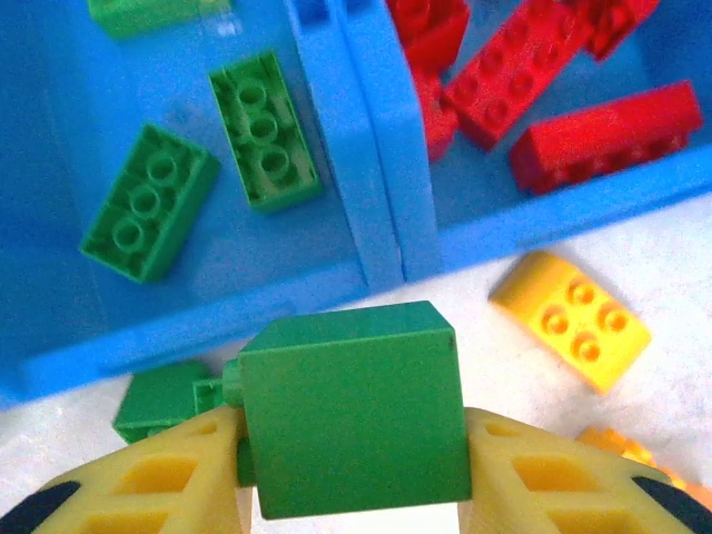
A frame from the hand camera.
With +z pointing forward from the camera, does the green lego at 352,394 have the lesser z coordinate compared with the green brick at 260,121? yes
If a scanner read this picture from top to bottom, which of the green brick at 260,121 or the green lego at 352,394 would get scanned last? the green lego
